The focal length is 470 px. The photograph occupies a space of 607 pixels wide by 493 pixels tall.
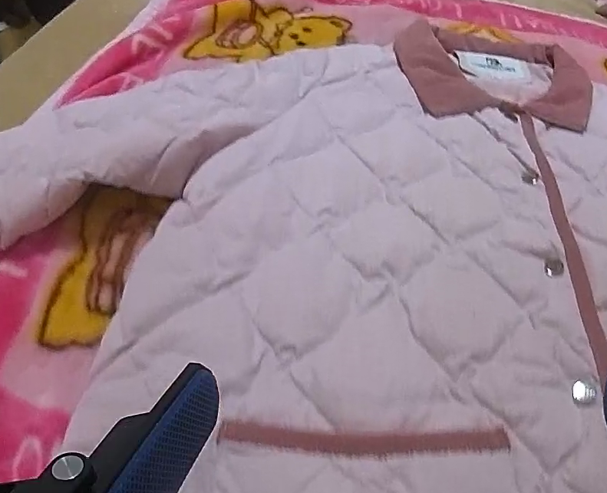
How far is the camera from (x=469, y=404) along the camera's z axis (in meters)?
0.225

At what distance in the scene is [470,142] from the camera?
1.298ft

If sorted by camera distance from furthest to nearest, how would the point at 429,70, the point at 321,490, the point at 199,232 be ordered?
the point at 429,70 > the point at 199,232 > the point at 321,490

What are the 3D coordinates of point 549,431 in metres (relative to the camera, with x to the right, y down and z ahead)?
(0.124, 0.099, 0.208)

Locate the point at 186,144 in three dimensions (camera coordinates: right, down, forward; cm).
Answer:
(-9.5, -7.9, 36.0)

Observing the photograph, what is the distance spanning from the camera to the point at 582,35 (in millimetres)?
639

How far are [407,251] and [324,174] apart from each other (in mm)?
98

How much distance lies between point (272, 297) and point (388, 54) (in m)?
0.335

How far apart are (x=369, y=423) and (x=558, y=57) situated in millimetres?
503

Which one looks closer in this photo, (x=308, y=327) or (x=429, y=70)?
(x=308, y=327)

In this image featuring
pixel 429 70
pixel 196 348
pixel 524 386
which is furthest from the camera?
pixel 429 70

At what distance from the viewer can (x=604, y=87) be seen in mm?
466

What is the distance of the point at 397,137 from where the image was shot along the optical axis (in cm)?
40.0

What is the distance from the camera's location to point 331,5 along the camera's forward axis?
2.172 ft

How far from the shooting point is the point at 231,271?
299mm

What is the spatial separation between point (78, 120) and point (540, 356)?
17.06 inches

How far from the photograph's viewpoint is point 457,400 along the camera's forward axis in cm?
22.7

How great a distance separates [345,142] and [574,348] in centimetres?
24.7

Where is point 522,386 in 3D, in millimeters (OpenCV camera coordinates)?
(116, 77, 229)

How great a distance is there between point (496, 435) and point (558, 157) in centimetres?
28.2

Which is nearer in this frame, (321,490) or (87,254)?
(321,490)

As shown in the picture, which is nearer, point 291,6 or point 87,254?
point 87,254

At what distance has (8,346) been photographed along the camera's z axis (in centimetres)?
29.0
